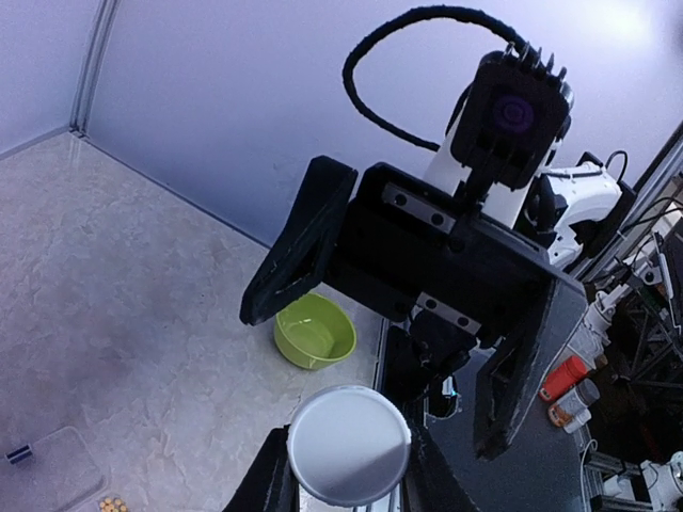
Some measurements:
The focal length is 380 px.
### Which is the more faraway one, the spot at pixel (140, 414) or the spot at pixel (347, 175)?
spot at pixel (140, 414)

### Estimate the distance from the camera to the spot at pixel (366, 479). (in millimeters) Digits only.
75

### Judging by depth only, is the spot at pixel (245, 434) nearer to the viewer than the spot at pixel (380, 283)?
No.

